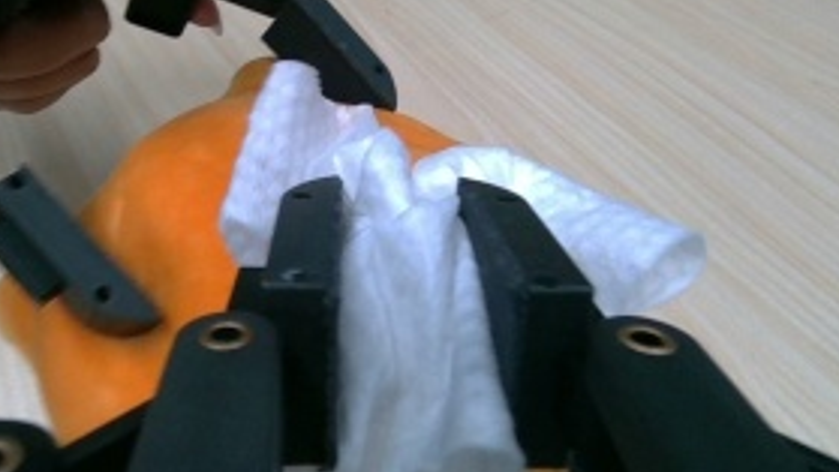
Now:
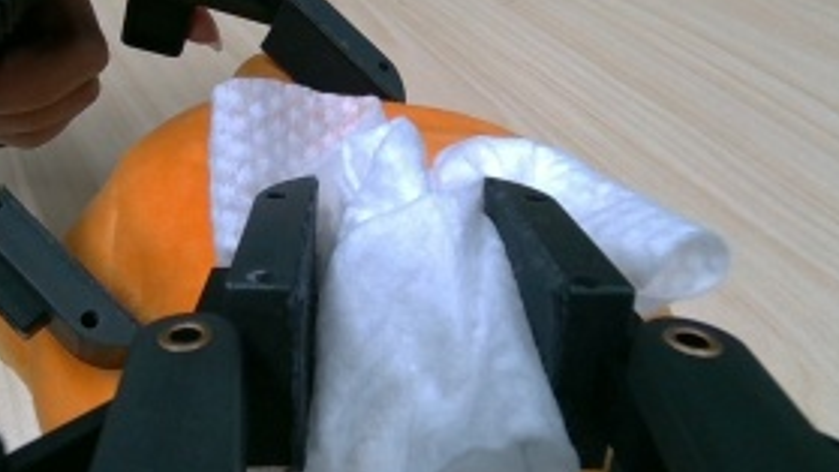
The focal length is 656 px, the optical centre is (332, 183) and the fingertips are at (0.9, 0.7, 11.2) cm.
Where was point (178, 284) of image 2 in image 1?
[186, 272]
